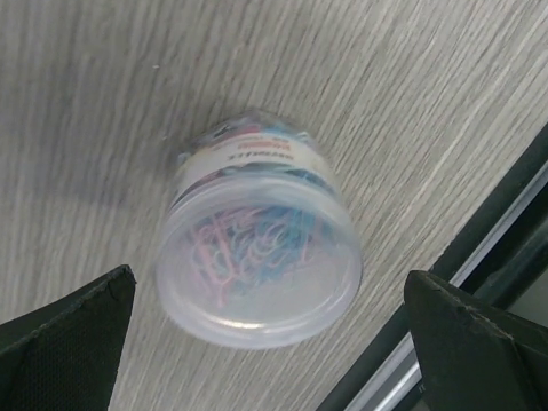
how much farther the spot at pixel column 355, row 373 is than the spot at pixel column 318, row 182 ... 12.0 cm.
Euclidean the spot at pixel column 477, row 76–the spot at pixel column 355, row 373 ... 16.8 cm.
Distance (the spot at pixel column 398, row 80, the spot at pixel column 318, row 182) ... 5.4 cm.
relative depth the spot at pixel column 497, row 100 wrt the spot at pixel column 320, row 1 ... 2.3 cm.
the spot at pixel column 398, row 80 depth ... 15.3 cm.
depth to the spot at pixel column 446, row 5 ... 14.0 cm.
the spot at pixel column 477, row 76 range from camera ... 15.4 cm.
point-to-point distance the spot at pixel column 446, row 5–the spot at pixel column 497, row 100 ... 4.1 cm.
